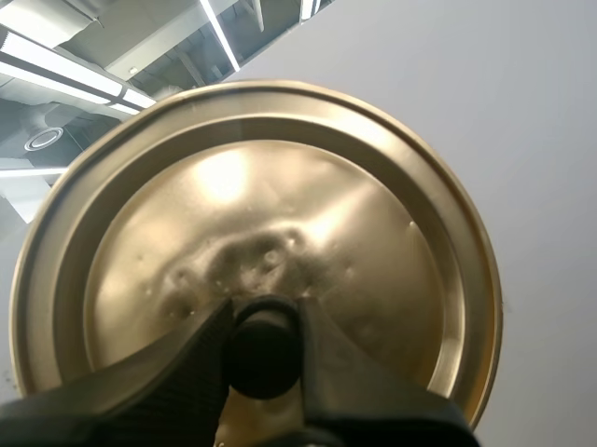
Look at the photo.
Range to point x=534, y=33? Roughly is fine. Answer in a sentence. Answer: Measured from the camera, point x=534, y=33 is 0.36 meters away.
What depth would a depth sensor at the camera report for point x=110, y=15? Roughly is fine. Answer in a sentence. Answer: The distance from the camera to point x=110, y=15 comes out to 2.23 meters.
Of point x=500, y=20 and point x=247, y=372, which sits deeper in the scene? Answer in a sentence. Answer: Checking point x=500, y=20 against point x=247, y=372, the farther from the camera turns out to be point x=500, y=20.
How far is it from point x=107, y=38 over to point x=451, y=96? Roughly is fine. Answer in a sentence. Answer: The straight-line distance between point x=107, y=38 and point x=451, y=96 is 2.61 meters.
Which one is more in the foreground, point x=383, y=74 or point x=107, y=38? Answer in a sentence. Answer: Between point x=383, y=74 and point x=107, y=38, the one that comes first in depth is point x=383, y=74.
